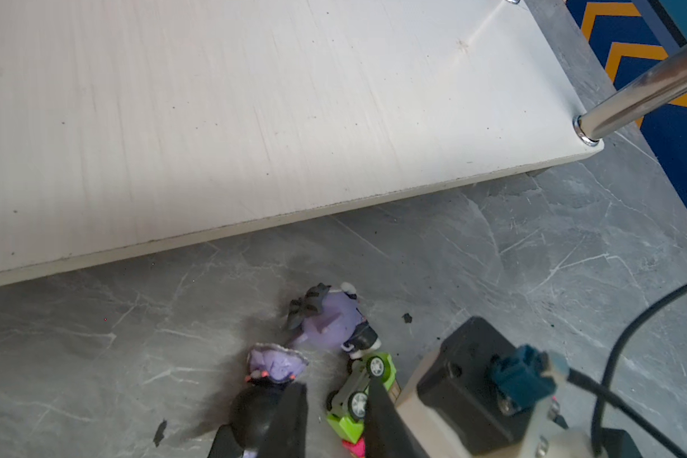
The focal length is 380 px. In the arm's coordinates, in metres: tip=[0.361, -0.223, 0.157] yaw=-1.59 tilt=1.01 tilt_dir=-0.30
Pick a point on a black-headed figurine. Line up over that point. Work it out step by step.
Black-headed figurine: at (260, 405)
Where the gripper would land: (238, 404)
Error right in the picture ≈ 0.010 m
Error up in the picture ≈ 0.000 m
Picture right, in the arm's axes = (cos(yaw), sin(yaw)) = (cos(-1.59), sin(-1.59)) = (-0.019, -1.000)
Picture up, in the arm's axes = (-sin(yaw), cos(yaw)) = (1.000, -0.019)
Move = error right × picture right + error up × picture up = 0.010 × (-0.019, -1.000) + 0.000 × (1.000, -0.019) = (0.000, -0.010) m
New position = tip + move = (0.361, -0.223) + (0.000, -0.010) = (0.361, -0.233) m
Distance to move = √(0.000² + (-0.010)²) = 0.010 m
Lined up to begin with (within 0.02 m)? 0.010 < 0.02, so yes
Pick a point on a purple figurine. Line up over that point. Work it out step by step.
Purple figurine: at (332, 319)
Where the gripper would land: (238, 404)
Error right in the picture ≈ 0.046 m
Error up in the picture ≈ 0.040 m
Picture right, in the arm's axes = (cos(yaw), sin(yaw)) = (cos(-1.59), sin(-1.59)) = (-0.019, -1.000)
Picture up, in the arm's axes = (-sin(yaw), cos(yaw)) = (1.000, -0.019)
Move = error right × picture right + error up × picture up = 0.046 × (-0.019, -1.000) + 0.040 × (1.000, -0.019) = (0.039, -0.047) m
New position = tip + move = (0.361, -0.223) + (0.039, -0.047) = (0.400, -0.270) m
Distance to move = √(0.039² + (-0.047)²) = 0.061 m
Lined up to begin with (within 0.02 m)? 0.061 ≥ 0.02, so no
